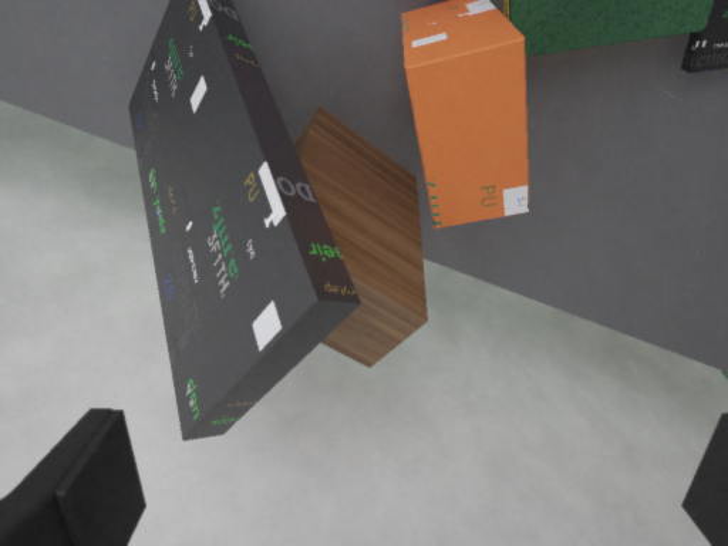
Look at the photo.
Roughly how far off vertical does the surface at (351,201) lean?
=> 0°
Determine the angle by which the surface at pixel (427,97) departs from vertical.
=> 90°
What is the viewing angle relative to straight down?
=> 40°
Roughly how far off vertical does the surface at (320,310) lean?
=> 60°
